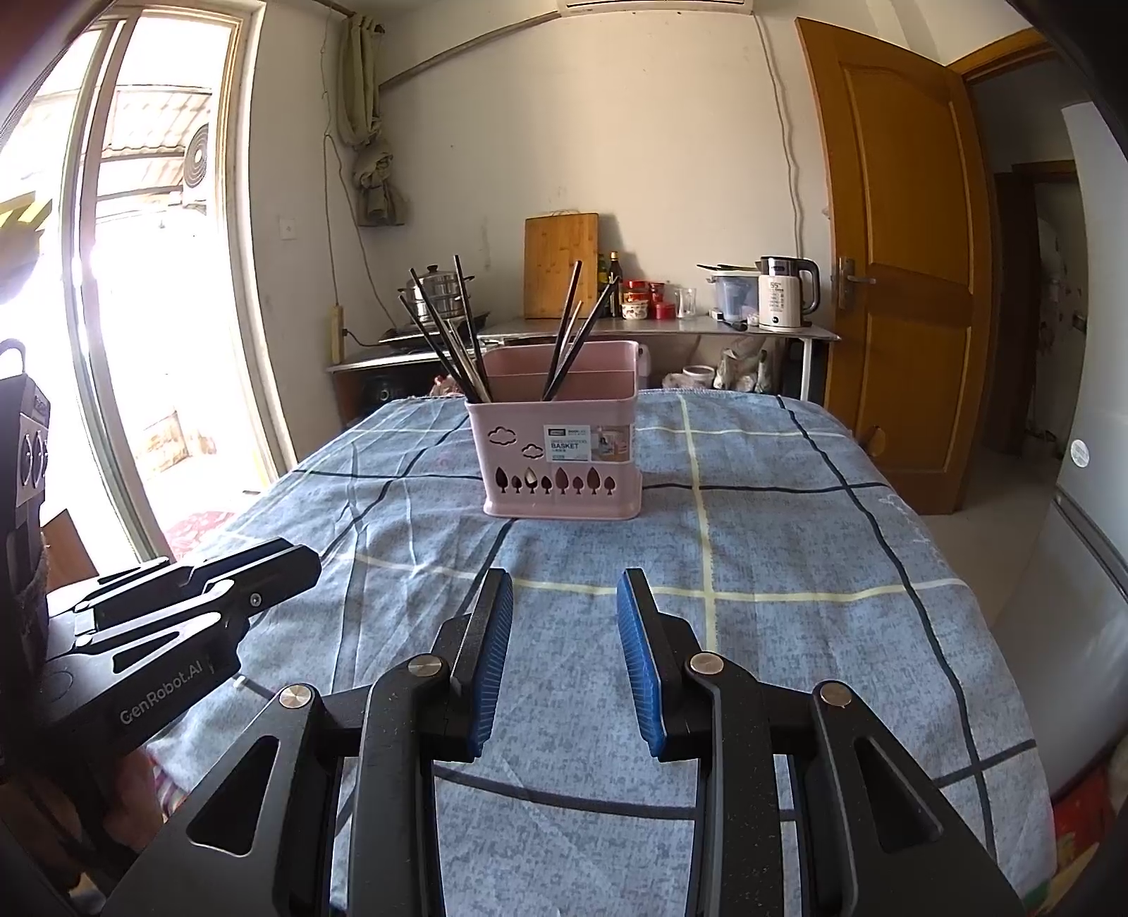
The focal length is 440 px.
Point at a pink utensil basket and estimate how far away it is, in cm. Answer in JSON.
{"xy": [573, 444], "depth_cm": 36.3}
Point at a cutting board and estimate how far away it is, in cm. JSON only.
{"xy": [558, 240], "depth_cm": 157.1}
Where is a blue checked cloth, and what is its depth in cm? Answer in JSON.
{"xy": [769, 533], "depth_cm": 32.9}
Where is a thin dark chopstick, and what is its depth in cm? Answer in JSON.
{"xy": [573, 355], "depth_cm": 32.7}
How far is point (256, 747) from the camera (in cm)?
4.9
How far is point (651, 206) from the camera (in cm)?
147.2
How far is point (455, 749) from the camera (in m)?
0.063
